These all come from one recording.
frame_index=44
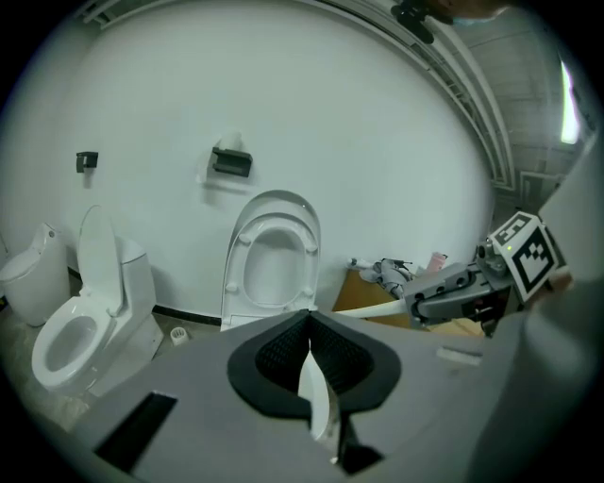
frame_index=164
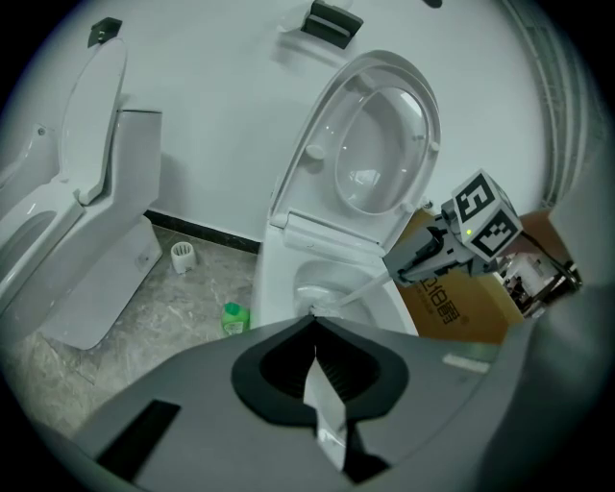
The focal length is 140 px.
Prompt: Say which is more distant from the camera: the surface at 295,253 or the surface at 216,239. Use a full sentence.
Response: Ranking the surface at 295,253 and the surface at 216,239 by depth, the farther comes out as the surface at 216,239.

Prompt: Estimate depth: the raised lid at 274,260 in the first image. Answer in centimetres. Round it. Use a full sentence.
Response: The range from the camera to the raised lid at 274,260 in the first image is 58 cm.

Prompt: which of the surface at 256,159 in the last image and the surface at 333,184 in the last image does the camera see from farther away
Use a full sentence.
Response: Measured from the camera, the farther of the surface at 256,159 in the last image and the surface at 333,184 in the last image is the surface at 256,159 in the last image.

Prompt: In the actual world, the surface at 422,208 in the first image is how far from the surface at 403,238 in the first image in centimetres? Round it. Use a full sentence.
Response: As the crow flies, the surface at 422,208 in the first image to the surface at 403,238 in the first image is 30 cm.

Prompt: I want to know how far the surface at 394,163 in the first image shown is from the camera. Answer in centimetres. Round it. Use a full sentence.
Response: Relative to the camera, the surface at 394,163 in the first image shown sits at a depth of 78 cm.

